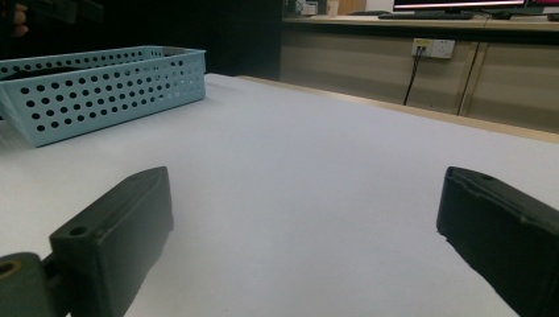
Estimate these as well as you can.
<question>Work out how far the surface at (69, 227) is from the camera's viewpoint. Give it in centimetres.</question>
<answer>5.9</answer>
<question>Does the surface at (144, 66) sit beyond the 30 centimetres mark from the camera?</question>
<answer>Yep.</answer>
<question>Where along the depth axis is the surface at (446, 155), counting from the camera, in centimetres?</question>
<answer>32.2</answer>
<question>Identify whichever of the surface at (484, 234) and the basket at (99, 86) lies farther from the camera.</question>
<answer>basket at (99, 86)</answer>
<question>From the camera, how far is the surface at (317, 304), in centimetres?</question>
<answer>17.0</answer>
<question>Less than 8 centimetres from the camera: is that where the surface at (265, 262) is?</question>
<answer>Nope.</answer>
